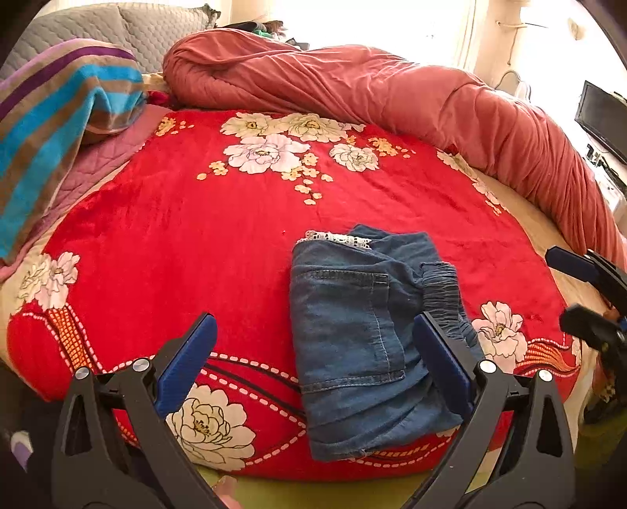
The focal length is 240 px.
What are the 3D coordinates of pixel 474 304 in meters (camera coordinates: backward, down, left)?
(-0.244, 0.066, -0.199)

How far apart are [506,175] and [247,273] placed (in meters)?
0.81

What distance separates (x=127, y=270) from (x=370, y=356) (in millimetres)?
262

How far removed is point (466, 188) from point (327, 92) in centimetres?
42.8

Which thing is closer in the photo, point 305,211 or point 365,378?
point 365,378

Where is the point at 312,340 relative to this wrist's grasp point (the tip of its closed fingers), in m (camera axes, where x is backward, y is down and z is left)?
(-0.038, 0.031, 0.000)

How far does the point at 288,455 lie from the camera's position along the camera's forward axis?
5.38 inches

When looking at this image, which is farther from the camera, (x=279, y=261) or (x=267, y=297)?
(x=279, y=261)

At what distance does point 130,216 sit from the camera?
26.9cm

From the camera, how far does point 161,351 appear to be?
2.92 inches

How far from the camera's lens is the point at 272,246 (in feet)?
0.88

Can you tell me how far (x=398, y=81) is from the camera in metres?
0.53

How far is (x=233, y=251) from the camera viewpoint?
25.6 centimetres

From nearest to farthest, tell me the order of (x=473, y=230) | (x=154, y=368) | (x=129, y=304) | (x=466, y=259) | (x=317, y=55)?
1. (x=154, y=368)
2. (x=129, y=304)
3. (x=466, y=259)
4. (x=473, y=230)
5. (x=317, y=55)

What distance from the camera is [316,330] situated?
0.17 metres

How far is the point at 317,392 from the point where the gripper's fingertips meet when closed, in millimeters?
63

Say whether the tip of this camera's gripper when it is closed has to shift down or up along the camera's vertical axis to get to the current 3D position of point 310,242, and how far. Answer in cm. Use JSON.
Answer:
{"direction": "up", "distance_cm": 4.2}

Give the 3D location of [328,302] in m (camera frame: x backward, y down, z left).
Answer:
(-0.188, 0.041, -0.013)

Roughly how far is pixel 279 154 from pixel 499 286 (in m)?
0.43

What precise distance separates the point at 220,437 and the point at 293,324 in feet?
0.38

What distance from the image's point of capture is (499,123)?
0.48 metres

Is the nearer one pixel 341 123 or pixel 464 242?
pixel 464 242

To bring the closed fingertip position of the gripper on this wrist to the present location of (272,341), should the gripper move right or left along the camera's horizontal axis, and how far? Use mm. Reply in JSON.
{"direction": "left", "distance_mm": 34}

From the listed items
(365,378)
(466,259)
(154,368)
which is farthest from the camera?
(466,259)

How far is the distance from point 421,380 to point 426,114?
66.9 centimetres

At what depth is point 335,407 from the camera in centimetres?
13.1

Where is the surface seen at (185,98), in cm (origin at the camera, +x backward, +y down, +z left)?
(-56.2, -47.0, 39.5)
